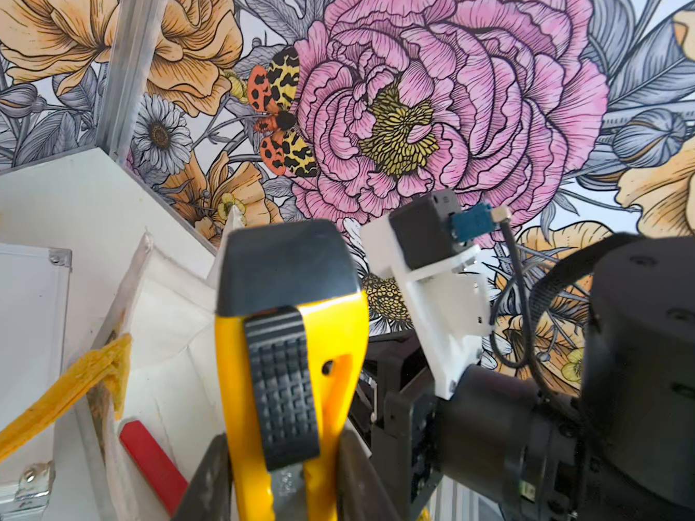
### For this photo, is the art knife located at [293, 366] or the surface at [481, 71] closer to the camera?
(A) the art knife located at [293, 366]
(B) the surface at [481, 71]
A

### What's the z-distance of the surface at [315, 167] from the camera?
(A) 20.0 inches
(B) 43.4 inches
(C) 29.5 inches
A

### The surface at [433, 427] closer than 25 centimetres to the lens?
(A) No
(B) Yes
B

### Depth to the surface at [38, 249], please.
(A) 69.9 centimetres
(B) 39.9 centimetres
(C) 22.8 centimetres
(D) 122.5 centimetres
C

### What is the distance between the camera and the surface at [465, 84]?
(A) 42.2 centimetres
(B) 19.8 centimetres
A

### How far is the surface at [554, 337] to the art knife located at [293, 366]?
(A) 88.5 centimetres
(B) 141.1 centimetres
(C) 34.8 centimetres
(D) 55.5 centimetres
D

